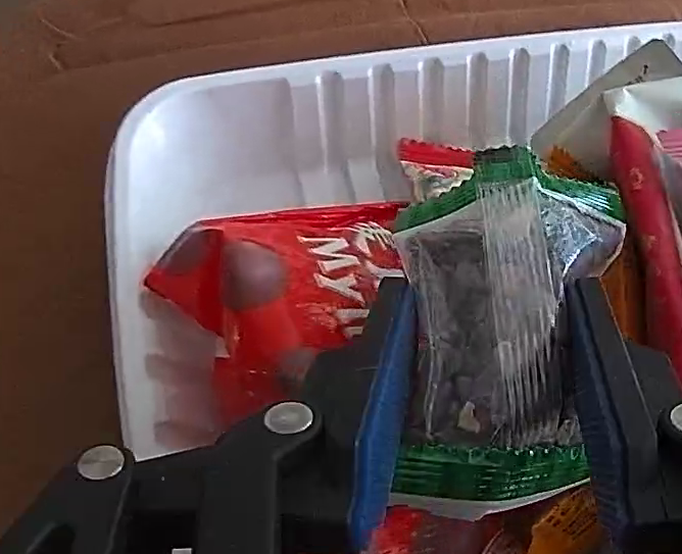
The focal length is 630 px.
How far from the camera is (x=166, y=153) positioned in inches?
6.57

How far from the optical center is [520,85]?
0.181 m

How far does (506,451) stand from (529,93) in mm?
118

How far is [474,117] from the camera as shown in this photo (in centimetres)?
18.4

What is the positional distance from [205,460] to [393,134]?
124 mm

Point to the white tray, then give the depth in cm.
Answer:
[224, 117], 17.1 cm

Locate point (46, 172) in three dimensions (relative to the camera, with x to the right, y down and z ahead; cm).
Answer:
(-10.0, -2.9, 19.3)

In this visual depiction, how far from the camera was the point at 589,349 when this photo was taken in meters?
0.094

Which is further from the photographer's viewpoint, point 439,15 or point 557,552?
point 439,15

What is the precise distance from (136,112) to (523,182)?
0.105 m

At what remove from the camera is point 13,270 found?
17.8cm

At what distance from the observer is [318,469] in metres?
0.080

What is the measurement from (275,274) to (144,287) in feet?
0.117

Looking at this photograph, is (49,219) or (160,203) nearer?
(160,203)

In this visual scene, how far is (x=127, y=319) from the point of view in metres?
0.139

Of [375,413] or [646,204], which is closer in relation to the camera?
[375,413]

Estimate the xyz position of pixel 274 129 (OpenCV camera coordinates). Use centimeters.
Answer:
(-2.0, -4.1, 17.6)

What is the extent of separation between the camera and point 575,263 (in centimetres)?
11.8
